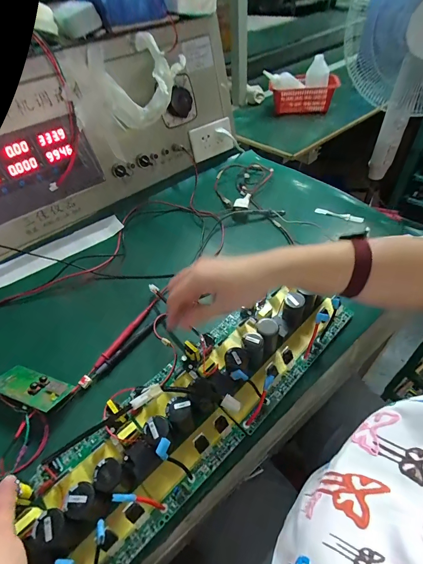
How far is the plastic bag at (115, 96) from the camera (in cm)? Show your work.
Endpoints: (60, 64), (186, 64)
True span ≈ 23.6 cm
Apparent span = 186 - 60 = 126 px
Focal length ≈ 300 px
Depth = focal length * true span / apparent span = 300 * 23.6 / 126 = 56.2 cm
